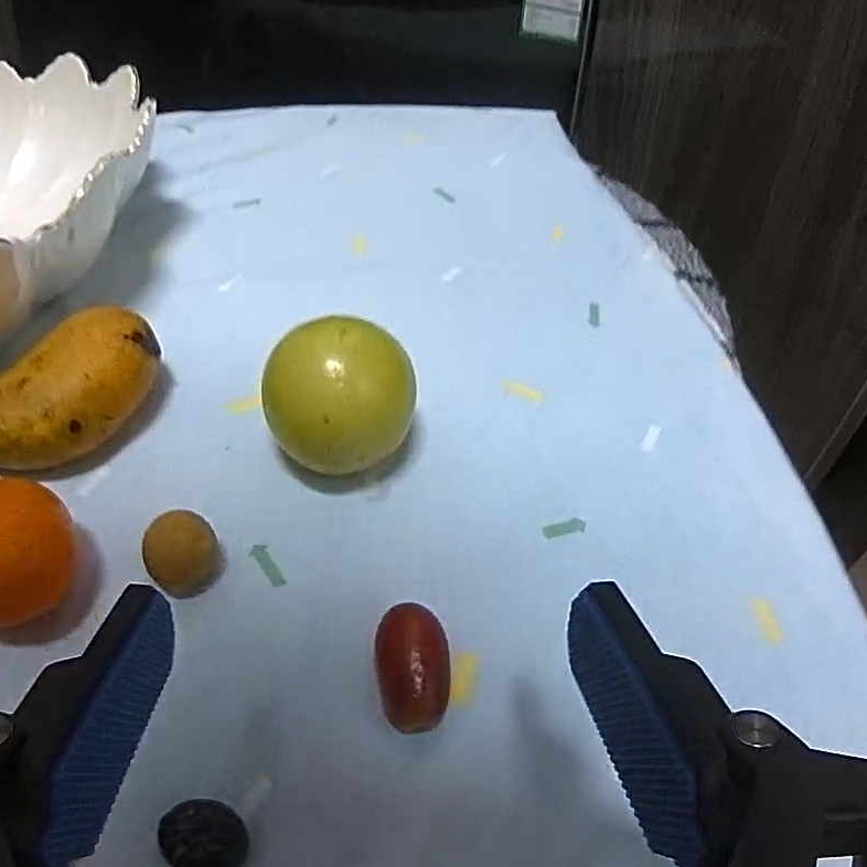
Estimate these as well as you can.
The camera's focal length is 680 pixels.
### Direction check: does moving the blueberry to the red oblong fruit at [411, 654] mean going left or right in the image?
Right.

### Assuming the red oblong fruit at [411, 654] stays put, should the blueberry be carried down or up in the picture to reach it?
Up.

